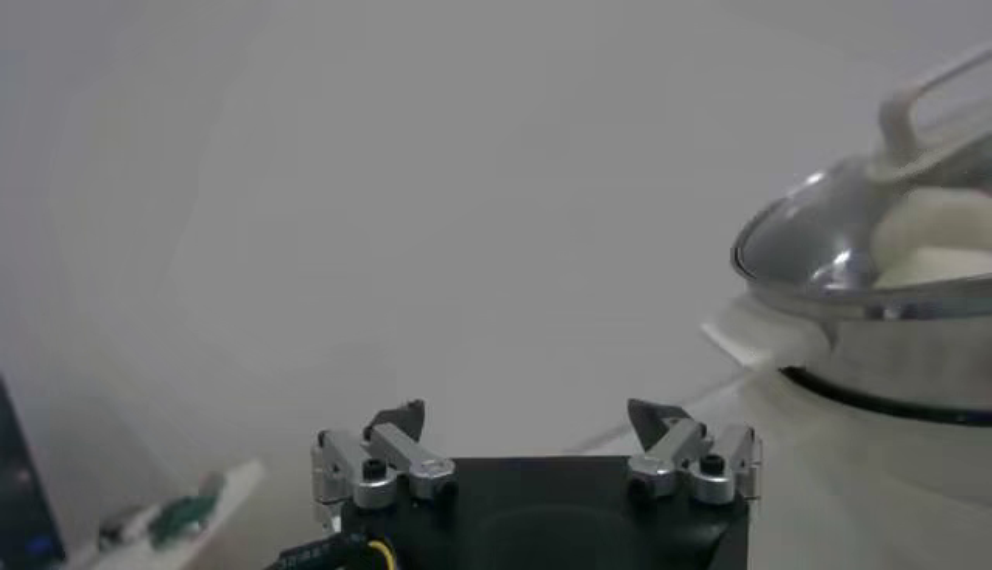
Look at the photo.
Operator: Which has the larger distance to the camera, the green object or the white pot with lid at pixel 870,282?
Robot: green object
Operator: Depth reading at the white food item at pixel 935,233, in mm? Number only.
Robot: 329
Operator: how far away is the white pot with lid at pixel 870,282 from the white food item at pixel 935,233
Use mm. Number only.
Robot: 53
